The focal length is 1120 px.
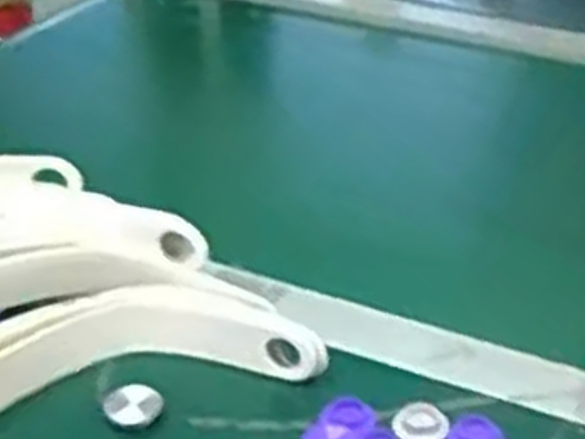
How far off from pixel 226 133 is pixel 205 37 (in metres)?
0.094

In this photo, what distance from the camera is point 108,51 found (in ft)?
3.589

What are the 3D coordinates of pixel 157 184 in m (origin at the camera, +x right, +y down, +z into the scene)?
(-0.131, -0.035, 1.120)

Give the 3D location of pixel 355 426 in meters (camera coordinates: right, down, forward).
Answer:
(0.029, 0.094, 0.513)

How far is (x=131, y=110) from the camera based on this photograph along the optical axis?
3.636ft

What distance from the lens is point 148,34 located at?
1.090 m

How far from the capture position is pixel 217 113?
1102 mm

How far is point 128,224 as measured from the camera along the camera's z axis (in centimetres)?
59.4

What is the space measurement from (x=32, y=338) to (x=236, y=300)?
0.096 metres

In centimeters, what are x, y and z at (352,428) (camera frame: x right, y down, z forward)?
(2.7, 9.5, 51.1)

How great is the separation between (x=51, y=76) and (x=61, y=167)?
51.9 cm

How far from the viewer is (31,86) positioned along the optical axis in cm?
109.8

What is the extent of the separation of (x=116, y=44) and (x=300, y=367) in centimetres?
62.1

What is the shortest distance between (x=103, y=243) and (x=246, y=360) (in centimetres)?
9.9

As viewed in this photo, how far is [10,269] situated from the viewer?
571 mm

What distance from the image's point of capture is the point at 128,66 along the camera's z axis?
1.101 meters

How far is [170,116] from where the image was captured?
3.639 ft
